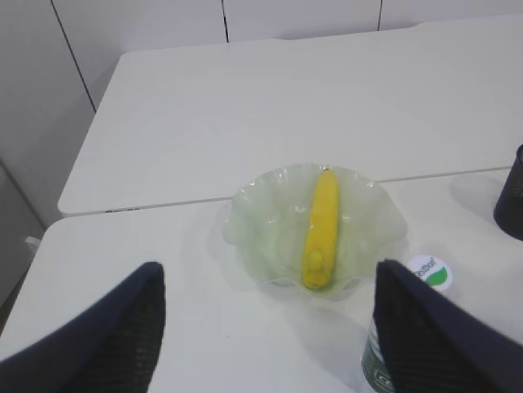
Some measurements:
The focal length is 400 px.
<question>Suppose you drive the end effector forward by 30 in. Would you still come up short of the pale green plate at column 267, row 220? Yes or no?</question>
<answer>No</answer>
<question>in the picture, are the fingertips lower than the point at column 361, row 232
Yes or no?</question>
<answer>Yes.</answer>
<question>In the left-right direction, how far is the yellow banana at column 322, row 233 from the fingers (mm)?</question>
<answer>It comes to 70 mm right.</answer>
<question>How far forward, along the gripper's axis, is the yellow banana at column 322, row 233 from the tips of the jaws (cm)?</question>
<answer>I'd say 34.1 cm.</answer>
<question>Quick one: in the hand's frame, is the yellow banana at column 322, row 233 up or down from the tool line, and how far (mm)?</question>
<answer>You'd move 160 mm down.</answer>
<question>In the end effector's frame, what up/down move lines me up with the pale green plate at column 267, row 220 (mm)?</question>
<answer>Move 171 mm down.</answer>
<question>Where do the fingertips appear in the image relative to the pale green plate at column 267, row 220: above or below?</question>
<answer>In the image, the fingertips are below the pale green plate at column 267, row 220.</answer>
